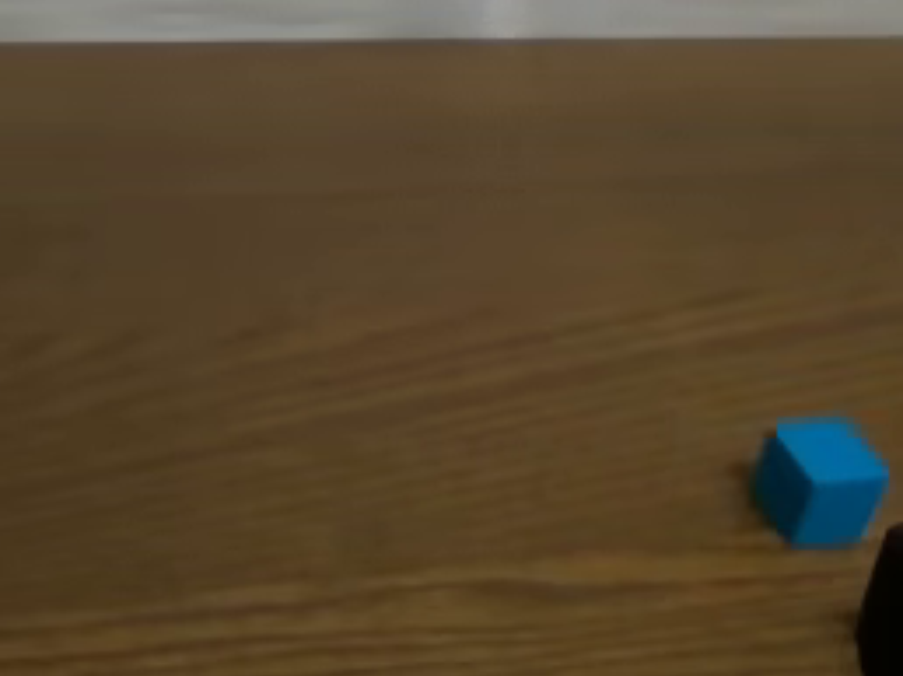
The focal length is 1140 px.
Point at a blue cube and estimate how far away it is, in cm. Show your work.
Location: (820, 485)
Opposite edges: (820, 418), (820, 548)
Apparent span = 548 - 418 = 130 px
Physical span ≈ 3.9 cm
Depth = focal length * physical span / apparent span = 1140 * 3.9 / 130 = 34.2 cm
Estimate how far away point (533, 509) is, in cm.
35.0
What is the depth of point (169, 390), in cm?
38.5
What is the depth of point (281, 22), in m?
0.65
